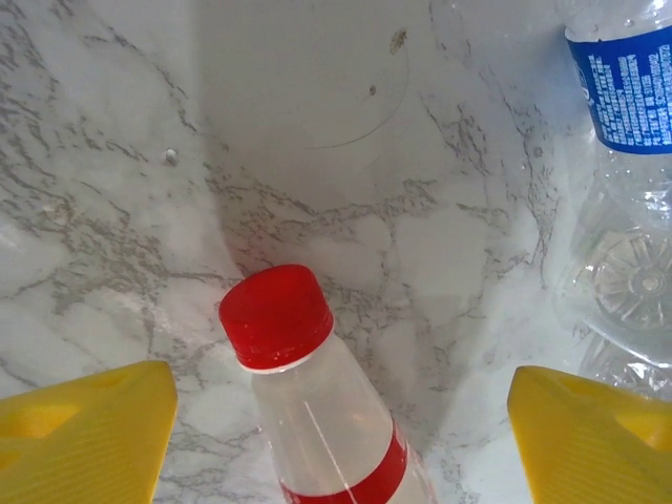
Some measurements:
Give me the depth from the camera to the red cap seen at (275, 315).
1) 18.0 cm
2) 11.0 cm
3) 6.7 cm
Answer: 2
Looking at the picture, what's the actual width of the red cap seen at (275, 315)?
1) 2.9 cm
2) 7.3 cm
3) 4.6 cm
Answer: 1
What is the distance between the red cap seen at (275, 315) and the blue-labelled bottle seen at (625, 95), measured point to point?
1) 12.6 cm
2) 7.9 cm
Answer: 1
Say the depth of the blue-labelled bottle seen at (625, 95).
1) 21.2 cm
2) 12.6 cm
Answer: 2
